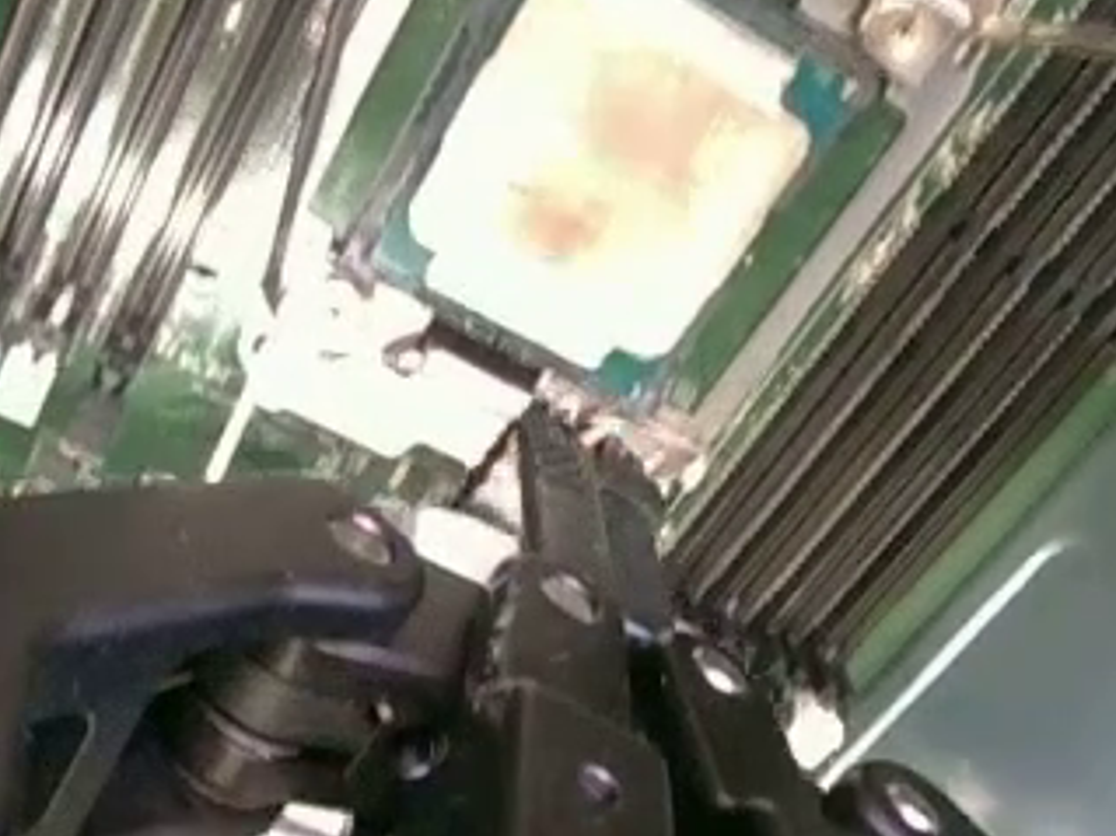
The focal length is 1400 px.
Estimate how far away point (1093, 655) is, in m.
0.201
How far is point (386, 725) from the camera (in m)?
0.114
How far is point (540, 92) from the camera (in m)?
0.178
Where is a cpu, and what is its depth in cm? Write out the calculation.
Position in the image: (603, 169)
Endpoints: (505, 327), (708, 13)
Apparent span = sqrt((708 - 505)**2 + (327 - 13)**2) = 374 px
Physical span ~ 4.9 cm
Depth = focal length * physical span / apparent span = 1400 * 4.9 / 374 = 18.3 cm
